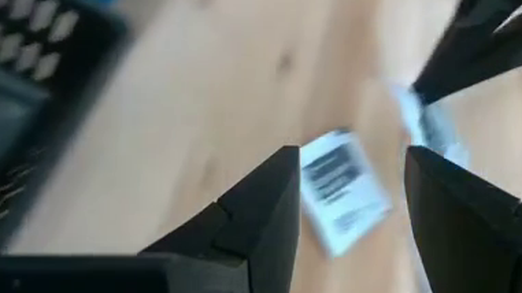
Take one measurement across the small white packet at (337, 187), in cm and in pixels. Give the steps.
Physical span ~ 5.7 cm
Endpoints: (313, 141), (363, 235)
Span in pixels = sqrt((363 - 313)**2 + (235 - 141)**2) = 106 px
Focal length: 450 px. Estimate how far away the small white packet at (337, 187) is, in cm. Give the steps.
Depth = focal length * physical span / span in pixels = 450 * 5.7 / 106 = 24.2 cm
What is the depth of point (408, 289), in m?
0.24
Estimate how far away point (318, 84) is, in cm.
26.6
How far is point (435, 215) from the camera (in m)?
0.09
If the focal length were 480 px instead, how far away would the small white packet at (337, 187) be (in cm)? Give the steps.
Depth = focal length * physical span / span in pixels = 480 * 5.7 / 106 = 25.8 cm
